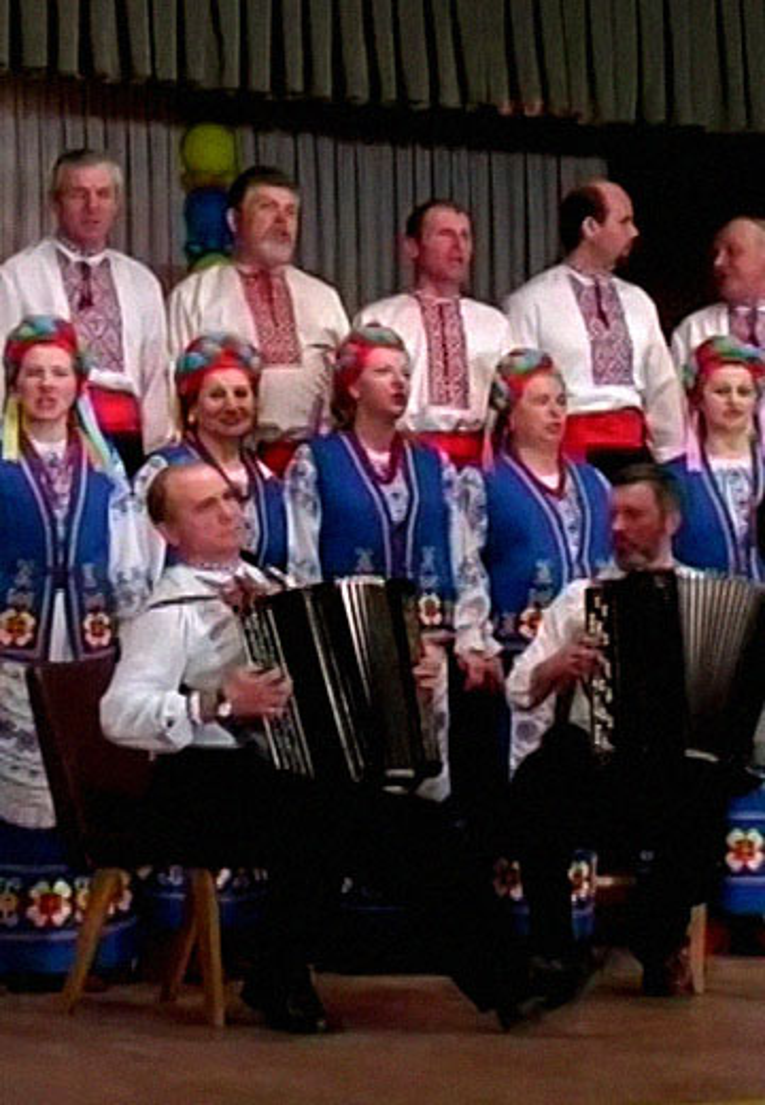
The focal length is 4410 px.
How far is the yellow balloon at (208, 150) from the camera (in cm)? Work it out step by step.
Edge pixels: (180, 150), (237, 150)
True span ≈ 14.6 cm
Apparent span = 237 − 180 = 57 px
Depth = focal length × true span ÷ apparent span = 4410 × 14.6 ÷ 57 = 1129.6 cm
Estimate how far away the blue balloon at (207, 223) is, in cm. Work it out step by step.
Edge pixels: (203, 186), (209, 255)
True span ≈ 17.0 cm
Apparent span = √((209 − 203)² + (255 − 186)²) = 69 px
Depth = focal length × true span ÷ apparent span = 4410 × 17.0 ÷ 69 = 1086.5 cm
